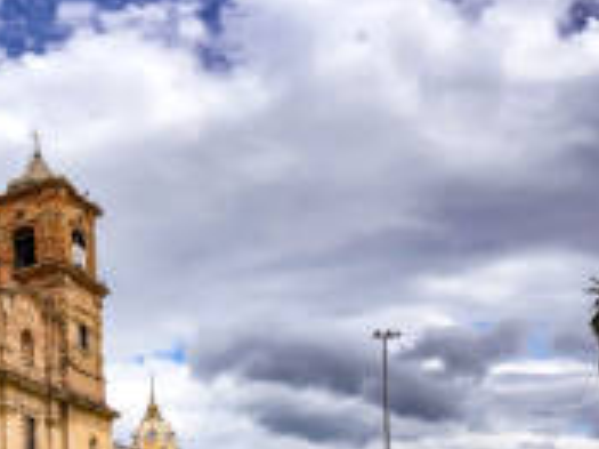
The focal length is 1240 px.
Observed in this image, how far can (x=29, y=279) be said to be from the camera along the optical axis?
159 feet

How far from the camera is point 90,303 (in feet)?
166

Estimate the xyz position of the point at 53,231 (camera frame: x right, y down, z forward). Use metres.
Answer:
(-9.18, 0.31, 49.02)

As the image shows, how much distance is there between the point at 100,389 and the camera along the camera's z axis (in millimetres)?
51174

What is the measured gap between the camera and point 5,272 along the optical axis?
145 ft

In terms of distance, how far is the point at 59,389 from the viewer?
46.6 meters

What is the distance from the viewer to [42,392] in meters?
45.4

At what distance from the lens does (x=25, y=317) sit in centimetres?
4596

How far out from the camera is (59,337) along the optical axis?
47.8 metres

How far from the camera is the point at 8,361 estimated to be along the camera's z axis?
142 feet
